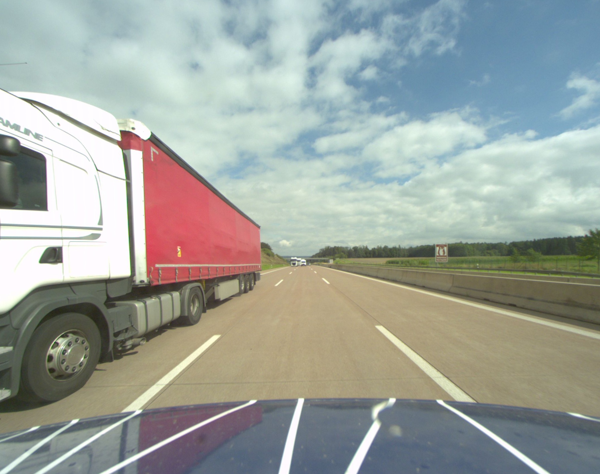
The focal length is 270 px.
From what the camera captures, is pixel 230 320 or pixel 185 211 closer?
pixel 185 211

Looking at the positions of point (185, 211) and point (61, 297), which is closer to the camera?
point (61, 297)

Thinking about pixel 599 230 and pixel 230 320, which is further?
pixel 599 230

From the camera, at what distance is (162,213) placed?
5.48m

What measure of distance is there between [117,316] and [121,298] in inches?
18.5

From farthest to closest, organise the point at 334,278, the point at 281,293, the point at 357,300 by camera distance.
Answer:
the point at 334,278 → the point at 281,293 → the point at 357,300

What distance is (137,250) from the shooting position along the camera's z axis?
479 centimetres

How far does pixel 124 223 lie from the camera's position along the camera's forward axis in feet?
14.4

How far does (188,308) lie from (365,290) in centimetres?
989

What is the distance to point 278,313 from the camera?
862 centimetres

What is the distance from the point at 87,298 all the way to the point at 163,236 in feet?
6.74

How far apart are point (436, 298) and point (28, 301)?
452 inches

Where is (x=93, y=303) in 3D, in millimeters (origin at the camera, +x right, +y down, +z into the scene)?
(-2855, 926, 3670)

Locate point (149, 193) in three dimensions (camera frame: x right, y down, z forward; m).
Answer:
(-2.78, -0.77, 5.11)

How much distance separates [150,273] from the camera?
4922 millimetres

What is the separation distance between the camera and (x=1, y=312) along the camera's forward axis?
8.28 ft

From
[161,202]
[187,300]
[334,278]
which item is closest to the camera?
[161,202]

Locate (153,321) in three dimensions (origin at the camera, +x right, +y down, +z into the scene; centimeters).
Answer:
(-277, 160, 499)

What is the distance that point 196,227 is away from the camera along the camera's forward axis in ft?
23.5

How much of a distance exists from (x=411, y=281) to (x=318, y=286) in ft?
18.5

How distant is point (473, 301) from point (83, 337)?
1113 cm

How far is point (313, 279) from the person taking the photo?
77.5 ft

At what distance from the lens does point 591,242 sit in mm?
50165
